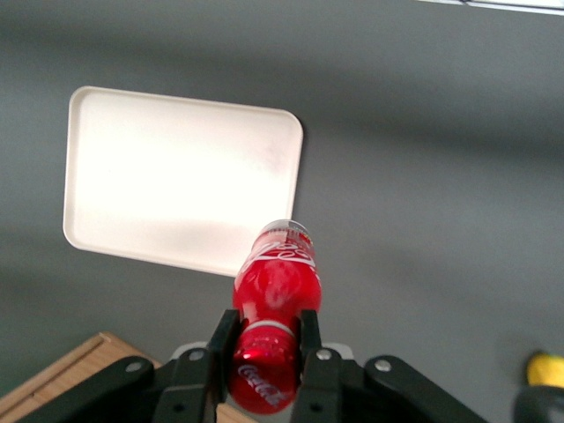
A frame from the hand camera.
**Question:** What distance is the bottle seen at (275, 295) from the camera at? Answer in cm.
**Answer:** 15.9 cm from the camera.

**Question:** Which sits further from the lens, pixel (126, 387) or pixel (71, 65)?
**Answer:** Pixel (71, 65), by depth.

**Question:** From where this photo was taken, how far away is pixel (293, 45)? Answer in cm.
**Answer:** That's 50.9 cm.

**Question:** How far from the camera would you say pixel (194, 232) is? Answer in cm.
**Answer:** 55.6 cm, roughly.

